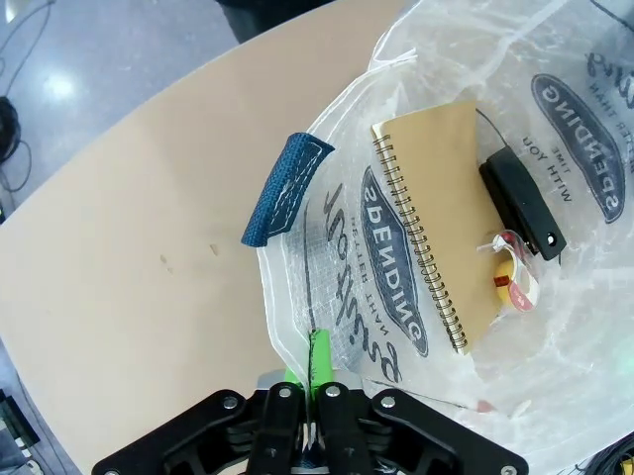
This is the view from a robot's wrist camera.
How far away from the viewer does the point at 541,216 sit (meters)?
0.250 meters

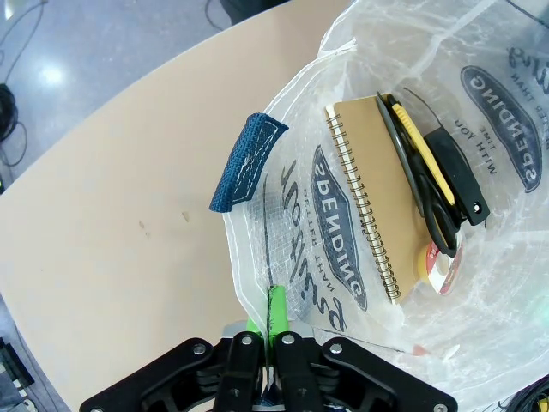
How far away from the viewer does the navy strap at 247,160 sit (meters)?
0.129 meters

